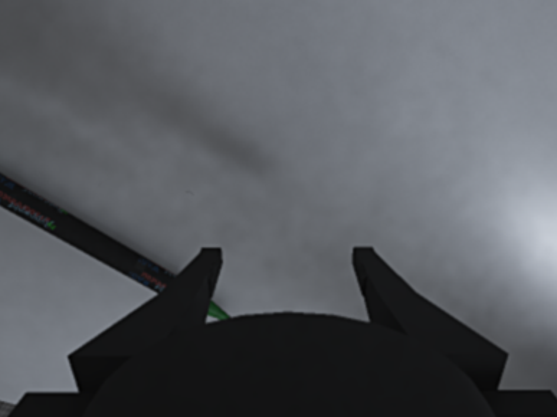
Relative to the camera, the marker located at (58, 222) sits at a depth of 16 cm.
From the marker located at (58, 222) to the point at (487, 296) it is 21 cm.
The camera's distance to the point at (526, 335) comes out to 20 cm.
The point at (349, 240) is at a depth of 17 cm.
The point at (487, 296) appears at a camera distance of 18 cm.
From the point at (95, 180) to the point at (225, 227) it is 6 cm.
Looking through the camera, the point at (95, 180) is about 16 cm away.
